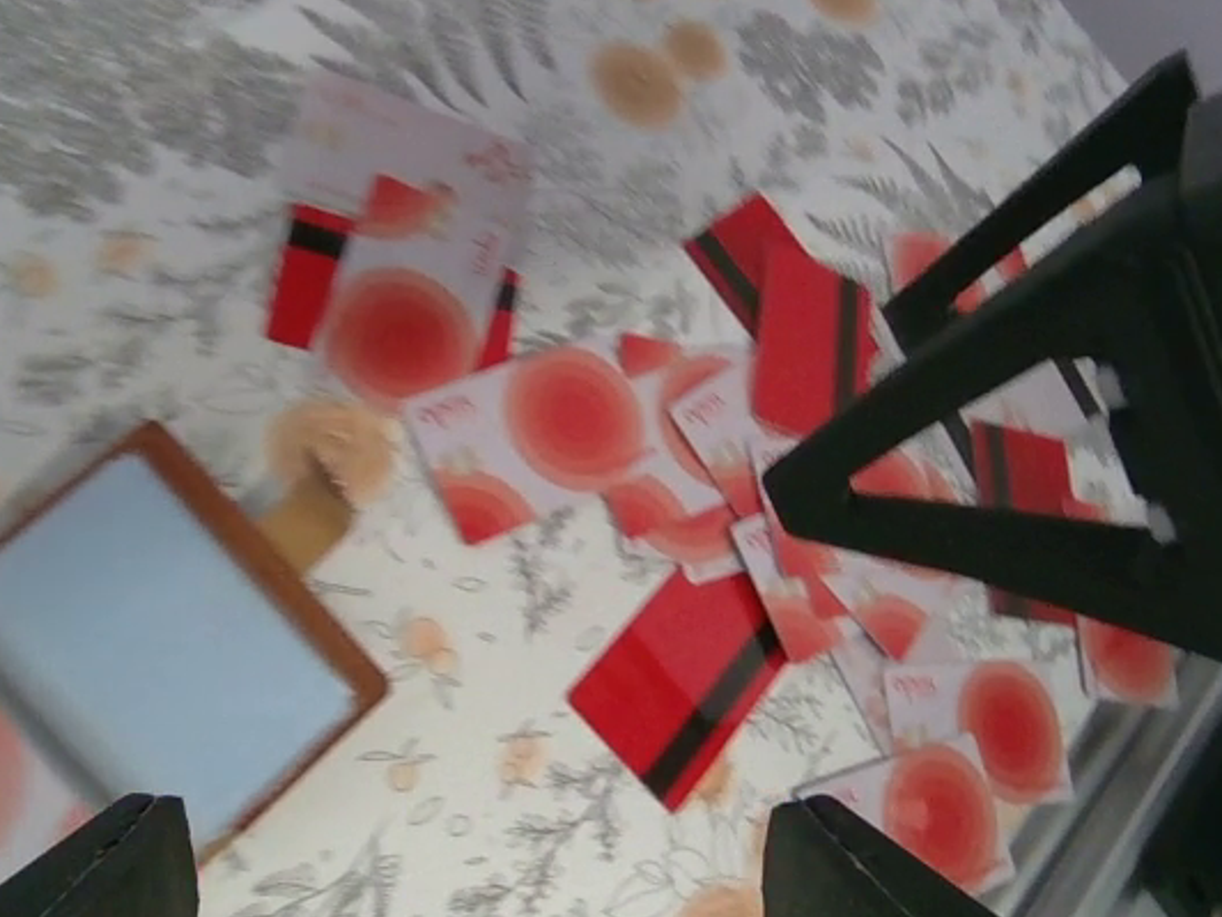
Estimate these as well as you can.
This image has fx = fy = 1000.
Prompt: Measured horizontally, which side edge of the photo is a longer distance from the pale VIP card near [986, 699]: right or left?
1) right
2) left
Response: 2)

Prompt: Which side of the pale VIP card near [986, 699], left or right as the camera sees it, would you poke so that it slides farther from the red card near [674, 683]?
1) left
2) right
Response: 1)

